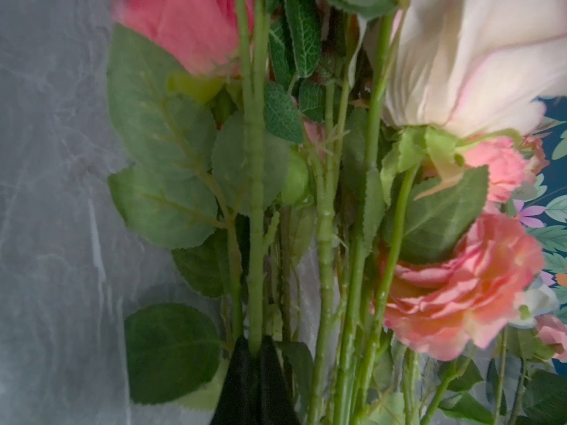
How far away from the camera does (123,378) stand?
0.092 meters

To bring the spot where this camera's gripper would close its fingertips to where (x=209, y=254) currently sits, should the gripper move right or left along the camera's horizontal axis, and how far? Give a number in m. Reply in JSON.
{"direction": "left", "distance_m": 0.023}

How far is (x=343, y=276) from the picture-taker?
13.4 centimetres

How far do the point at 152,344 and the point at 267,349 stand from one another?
45 mm

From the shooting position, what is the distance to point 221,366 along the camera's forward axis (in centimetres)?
10.4

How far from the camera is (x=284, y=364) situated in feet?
0.335

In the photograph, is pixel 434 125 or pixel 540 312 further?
pixel 540 312

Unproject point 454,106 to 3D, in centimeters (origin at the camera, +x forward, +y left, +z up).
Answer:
(9.8, -6.5, 3.8)

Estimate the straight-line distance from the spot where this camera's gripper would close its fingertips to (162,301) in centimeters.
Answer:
4.8

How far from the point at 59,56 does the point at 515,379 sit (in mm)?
494

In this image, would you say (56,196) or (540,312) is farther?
(540,312)

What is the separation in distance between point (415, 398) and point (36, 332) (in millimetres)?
254

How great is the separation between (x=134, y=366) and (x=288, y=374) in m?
0.062

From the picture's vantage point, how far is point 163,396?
0.083 meters

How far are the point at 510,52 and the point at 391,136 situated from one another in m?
0.041

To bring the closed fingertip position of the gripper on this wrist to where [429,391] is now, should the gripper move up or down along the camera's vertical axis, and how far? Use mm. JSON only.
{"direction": "down", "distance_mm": 97}

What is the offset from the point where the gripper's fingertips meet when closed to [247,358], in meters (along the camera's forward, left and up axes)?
(-0.015, 0.003, 0.005)

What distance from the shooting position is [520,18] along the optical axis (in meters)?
0.085

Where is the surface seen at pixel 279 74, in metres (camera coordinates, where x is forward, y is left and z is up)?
(0.114, 0.002, 0.061)

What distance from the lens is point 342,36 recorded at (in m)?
0.111

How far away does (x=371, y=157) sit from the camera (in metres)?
0.106

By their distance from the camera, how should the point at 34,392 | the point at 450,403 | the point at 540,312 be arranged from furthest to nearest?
the point at 540,312 → the point at 450,403 → the point at 34,392

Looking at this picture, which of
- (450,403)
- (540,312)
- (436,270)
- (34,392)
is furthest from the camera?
(540,312)

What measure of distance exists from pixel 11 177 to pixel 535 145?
415 mm

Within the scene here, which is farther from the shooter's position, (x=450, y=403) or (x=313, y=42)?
(x=450, y=403)

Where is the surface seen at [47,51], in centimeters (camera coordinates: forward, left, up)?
(8.7, 9.6, 6.2)

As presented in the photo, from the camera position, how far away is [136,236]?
0.326 feet
